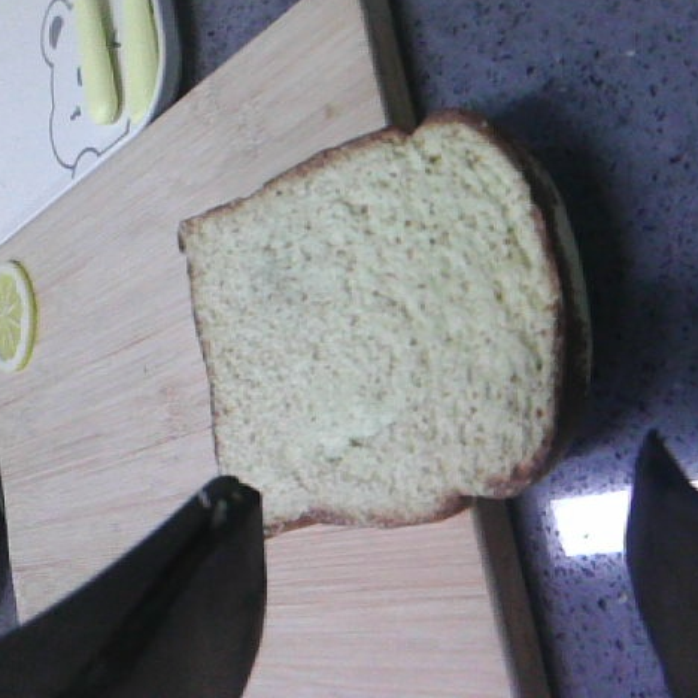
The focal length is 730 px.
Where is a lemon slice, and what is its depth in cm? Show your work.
Location: (11, 318)
Edges: (11, 261), (11, 372)
Size in the image = 372 - 261 = 111 px
Real size ~ 5.9 cm
Distance = focal length * real size / size in the image = 730 * 5.9 / 111 = 38.8 cm
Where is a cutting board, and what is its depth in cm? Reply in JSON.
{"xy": [118, 431], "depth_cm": 33.3}
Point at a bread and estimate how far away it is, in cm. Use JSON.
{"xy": [378, 325], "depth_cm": 20.8}
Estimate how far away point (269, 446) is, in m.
0.240
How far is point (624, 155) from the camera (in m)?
0.198
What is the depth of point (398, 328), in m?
0.203
